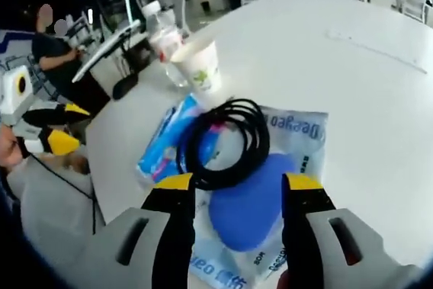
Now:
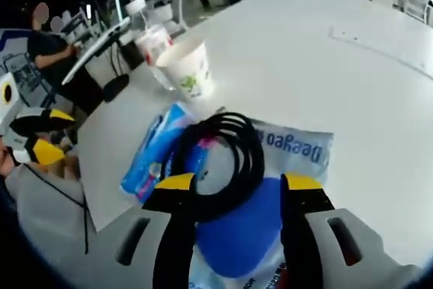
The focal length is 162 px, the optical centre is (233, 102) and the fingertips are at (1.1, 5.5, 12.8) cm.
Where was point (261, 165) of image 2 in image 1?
[267, 144]
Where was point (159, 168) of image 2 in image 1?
[175, 151]
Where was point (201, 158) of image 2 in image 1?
[212, 141]
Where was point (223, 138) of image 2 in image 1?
[233, 123]
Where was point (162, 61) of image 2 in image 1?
[177, 57]
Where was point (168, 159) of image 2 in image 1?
[182, 144]
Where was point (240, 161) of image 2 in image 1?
[248, 142]
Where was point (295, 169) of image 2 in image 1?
[296, 146]
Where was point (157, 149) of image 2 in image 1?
[171, 135]
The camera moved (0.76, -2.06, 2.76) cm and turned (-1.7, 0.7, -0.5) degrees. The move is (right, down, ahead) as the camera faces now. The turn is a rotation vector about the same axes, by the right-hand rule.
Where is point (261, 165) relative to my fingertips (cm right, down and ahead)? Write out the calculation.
Match in image 1: (267, 144)
Lens distortion: too large to triangulate
Estimated depth ≈ 13.3 cm
Right of the camera ≈ 2.5 cm
Down from the camera ≈ 5.5 cm
From the fingertips = (right, down, depth) − fingertips = (2.5, 5.5, 13.3) − (1.1, 5.5, 12.8) = (1.4, 0.0, 0.5) cm
Is that point where the fingertips would close? maybe
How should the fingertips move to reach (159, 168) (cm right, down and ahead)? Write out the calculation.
Match in image 1: (175, 151)
Lens distortion: too large to triangulate
Estimated depth ≈ 16.0 cm
Right of the camera ≈ -8.5 cm
Down from the camera ≈ 7.6 cm
From the fingertips = (right, down, depth) − fingertips = (-8.5, 7.6, 16.0) − (1.1, 5.5, 12.8) = (-9.6, 2.1, 3.2) cm
Is that point where the fingertips would close? no
